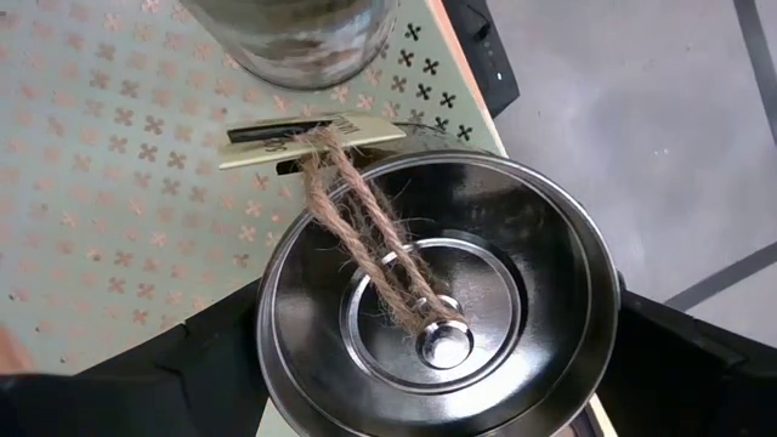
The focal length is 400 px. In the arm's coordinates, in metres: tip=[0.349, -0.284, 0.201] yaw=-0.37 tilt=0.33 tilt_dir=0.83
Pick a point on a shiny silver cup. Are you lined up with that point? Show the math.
Shiny silver cup: at (447, 351)
Spot straight below the gripper: (425, 285)
Error right in the image ≈ -0.003 m
Error up in the image ≈ -0.006 m
Image right, in the arm's axes = (cos(yaw), sin(yaw)) = (cos(-0.37), sin(-0.37)) = (0.932, -0.362)
Image up, in the arm's axes = (-sin(yaw), cos(yaw)) = (0.362, 0.932)
Move = error right · image right + error up · image up = -0.003 · (0.932, -0.362) + (-0.006) · (0.362, 0.932) = (-0.005, -0.005) m
Goal = tip + move = (0.349, -0.284) + (-0.005, -0.005) = (0.344, -0.289) m
Length of the move = √((-0.005)² + (-0.005)²) = 0.007 m
Lined up (within 0.02 m)? 0.007 < 0.02, so yes
